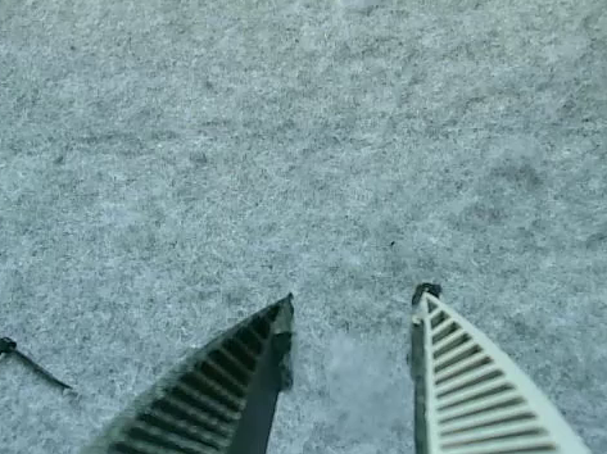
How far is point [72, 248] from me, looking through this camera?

8.8 inches

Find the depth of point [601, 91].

7.8 inches

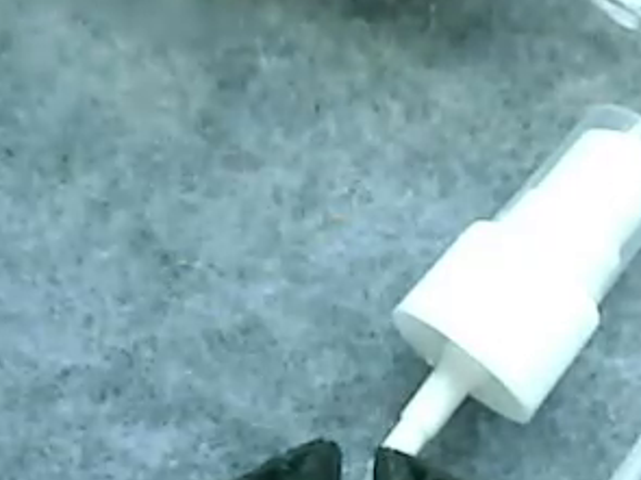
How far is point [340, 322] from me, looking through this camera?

5.5 inches

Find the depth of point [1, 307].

5.6 inches

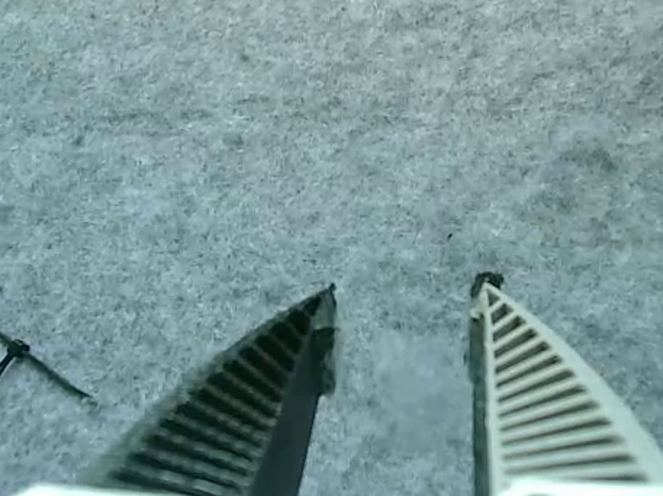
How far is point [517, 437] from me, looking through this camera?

3.7 inches

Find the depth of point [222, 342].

8.1 inches

